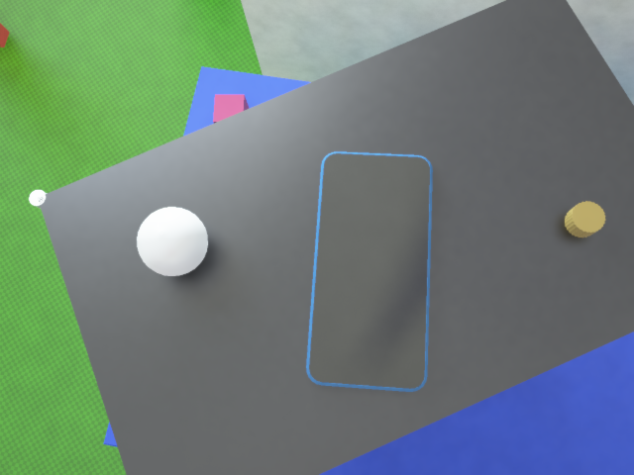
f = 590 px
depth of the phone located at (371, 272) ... 39.0 cm.
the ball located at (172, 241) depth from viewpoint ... 36.6 cm.
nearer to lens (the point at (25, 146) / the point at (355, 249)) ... The point at (355, 249).
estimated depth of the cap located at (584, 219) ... 38.4 cm.
